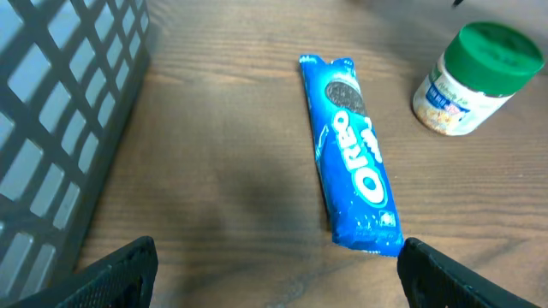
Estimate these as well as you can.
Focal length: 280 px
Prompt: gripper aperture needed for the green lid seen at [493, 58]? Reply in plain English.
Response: Side to side, the width of the green lid seen at [493, 58] is about 63 millimeters.

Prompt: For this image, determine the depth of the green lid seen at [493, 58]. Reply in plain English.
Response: As far as I can tell, the green lid seen at [493, 58] is 212 millimeters from the camera.

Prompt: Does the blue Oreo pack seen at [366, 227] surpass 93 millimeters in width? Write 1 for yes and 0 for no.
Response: 0

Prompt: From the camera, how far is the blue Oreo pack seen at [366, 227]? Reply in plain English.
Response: The camera sees the blue Oreo pack seen at [366, 227] at a depth of 194 millimeters.

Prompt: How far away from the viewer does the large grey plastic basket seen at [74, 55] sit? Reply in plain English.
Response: The large grey plastic basket seen at [74, 55] has a depth from the camera of 149 millimeters.

